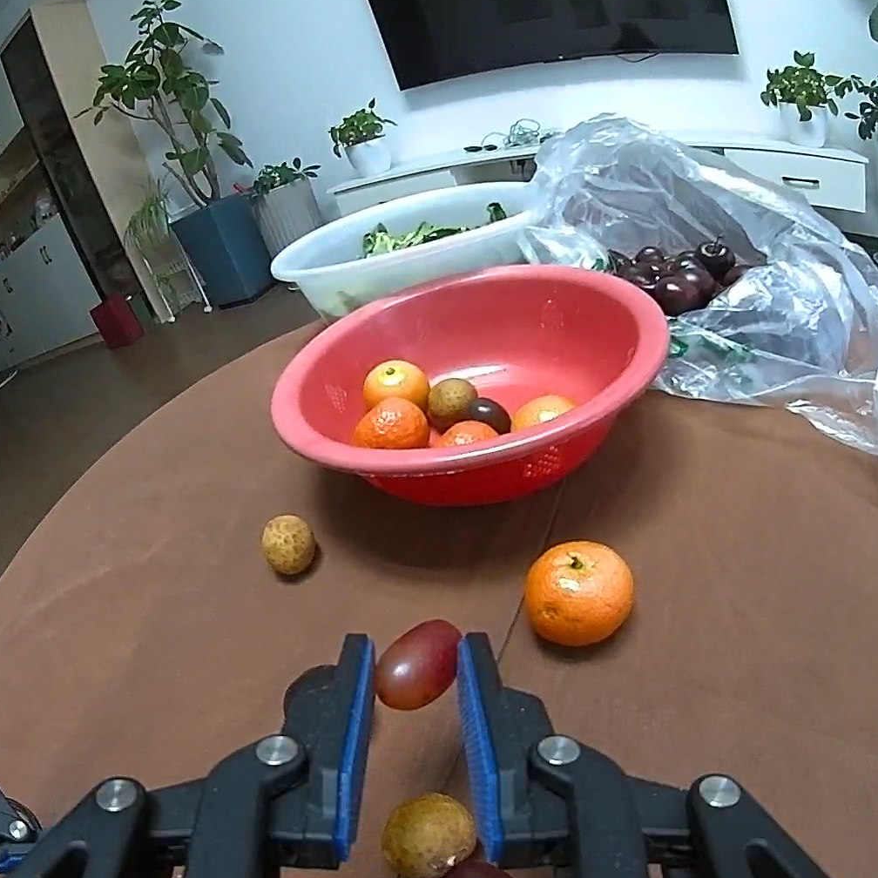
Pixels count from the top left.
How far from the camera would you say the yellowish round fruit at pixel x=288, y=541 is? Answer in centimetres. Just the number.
23.4
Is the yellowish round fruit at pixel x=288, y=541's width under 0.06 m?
yes
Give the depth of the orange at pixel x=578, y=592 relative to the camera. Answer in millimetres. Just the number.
164
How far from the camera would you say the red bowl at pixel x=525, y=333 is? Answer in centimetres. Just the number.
30.9
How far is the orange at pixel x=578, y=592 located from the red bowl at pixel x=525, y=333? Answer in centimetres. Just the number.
19.9
